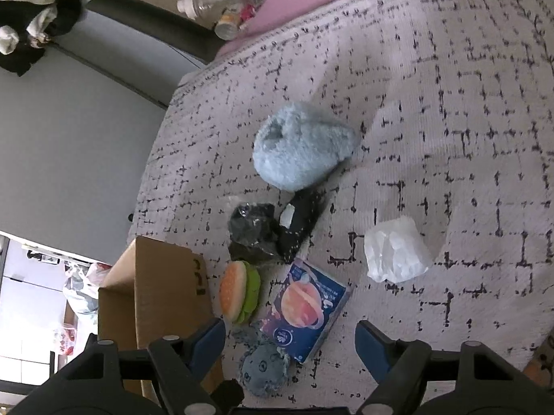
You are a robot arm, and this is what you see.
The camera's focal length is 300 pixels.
What's the white wrap at pixel column 396, row 254's width? (in centimetres) No need to be exact. Reply in plain English. Side to side, the width of the white wrap at pixel column 396, row 254 is about 4 cm.
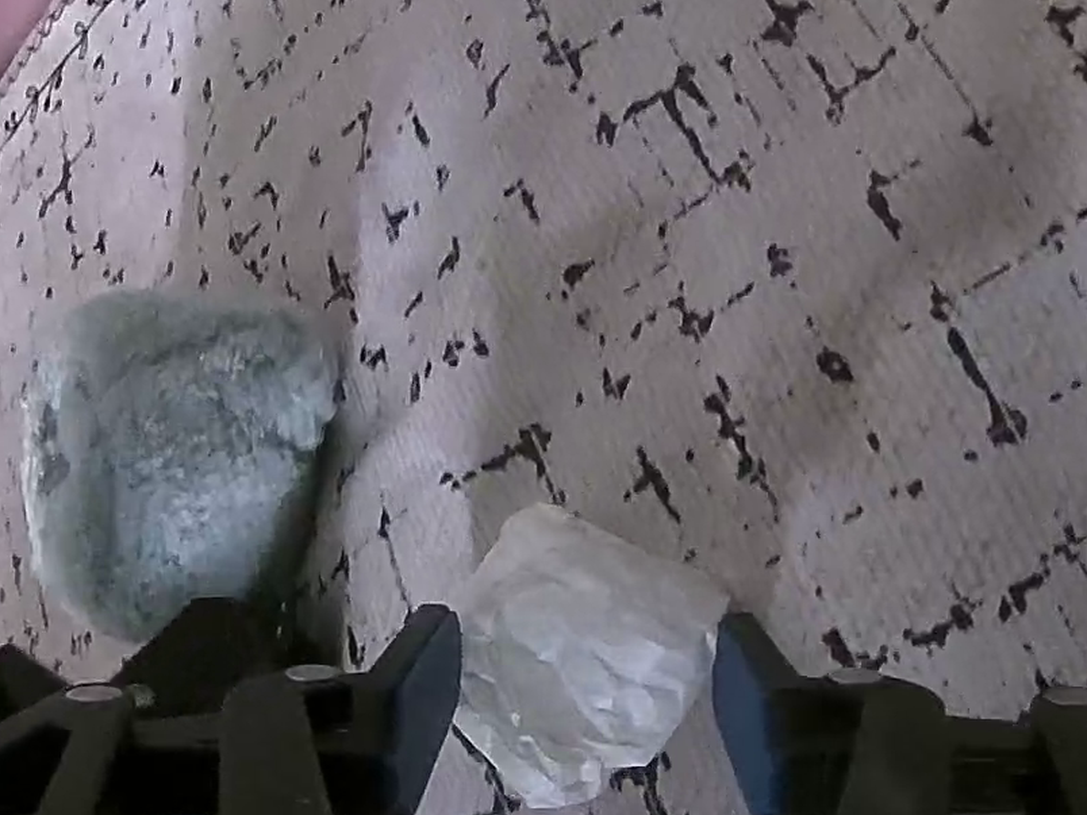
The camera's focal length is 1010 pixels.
What's the crumpled white wad at pixel column 586, row 675's width? (in centimetres) No need to be exact. Reply in plain English. Side to side, the width of the crumpled white wad at pixel column 586, row 675 is about 4 cm.
